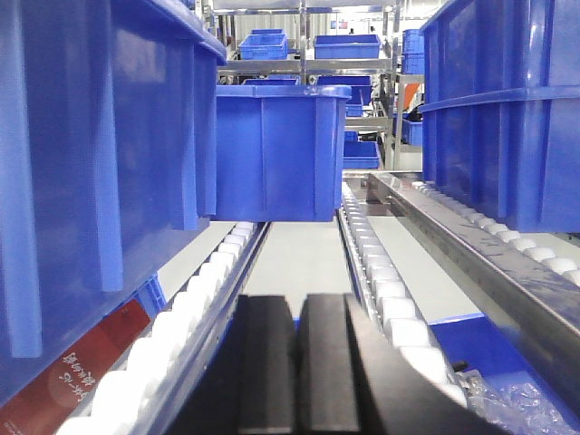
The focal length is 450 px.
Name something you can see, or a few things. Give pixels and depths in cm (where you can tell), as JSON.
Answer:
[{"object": "rollers", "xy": [213, 277], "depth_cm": 38.0}, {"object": "red label", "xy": [78, 381]}]

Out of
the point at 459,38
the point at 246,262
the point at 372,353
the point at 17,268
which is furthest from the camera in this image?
the point at 459,38

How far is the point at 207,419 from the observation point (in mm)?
70

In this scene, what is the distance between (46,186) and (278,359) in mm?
157

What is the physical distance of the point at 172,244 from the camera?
0.38 m

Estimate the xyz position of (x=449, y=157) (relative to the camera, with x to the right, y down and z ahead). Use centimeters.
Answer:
(27.6, -8.1, 78.0)

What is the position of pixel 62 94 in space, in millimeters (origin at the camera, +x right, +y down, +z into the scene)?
(-101, -49, 201)

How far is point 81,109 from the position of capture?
0.21 m

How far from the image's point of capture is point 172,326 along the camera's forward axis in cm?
30.0

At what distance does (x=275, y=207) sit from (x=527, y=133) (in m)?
0.32

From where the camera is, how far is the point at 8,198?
0.17m

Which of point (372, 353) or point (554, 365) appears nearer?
point (372, 353)

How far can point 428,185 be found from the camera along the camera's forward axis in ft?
2.73

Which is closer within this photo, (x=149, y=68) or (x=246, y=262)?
(x=149, y=68)

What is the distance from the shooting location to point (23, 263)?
17.7 centimetres

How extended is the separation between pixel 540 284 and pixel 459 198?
1.392 feet

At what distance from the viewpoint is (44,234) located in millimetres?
195

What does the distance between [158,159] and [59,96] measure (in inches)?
4.93
